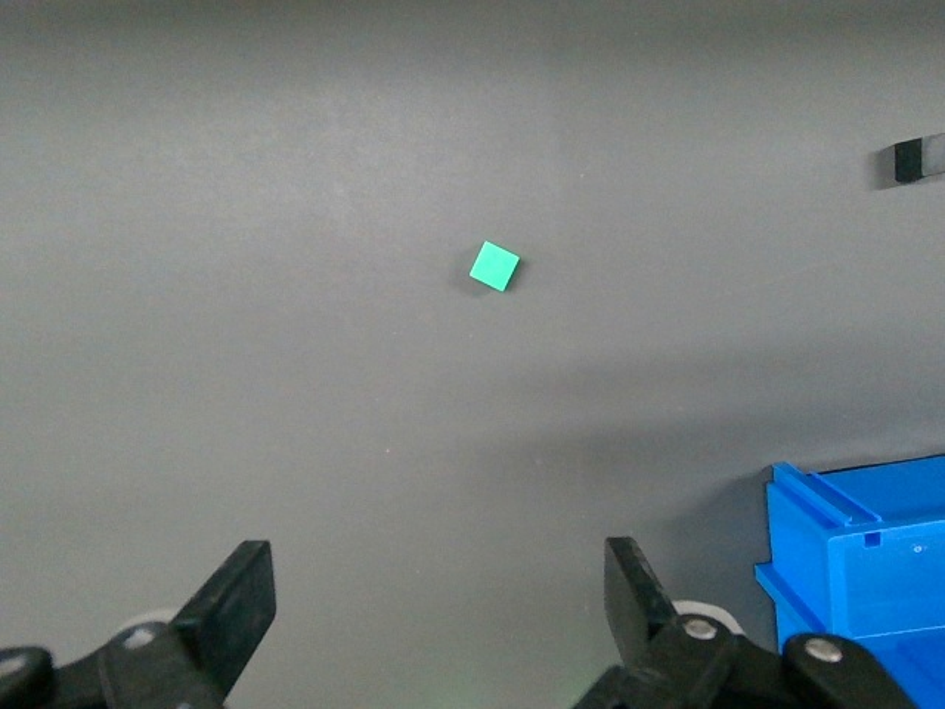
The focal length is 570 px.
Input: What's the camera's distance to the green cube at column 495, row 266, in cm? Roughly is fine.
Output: 54 centimeters.
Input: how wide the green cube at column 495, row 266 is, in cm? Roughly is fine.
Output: 4 centimeters.
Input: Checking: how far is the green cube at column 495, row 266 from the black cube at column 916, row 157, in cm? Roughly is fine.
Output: 39 centimeters.
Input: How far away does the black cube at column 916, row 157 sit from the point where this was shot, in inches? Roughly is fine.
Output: 20 inches.
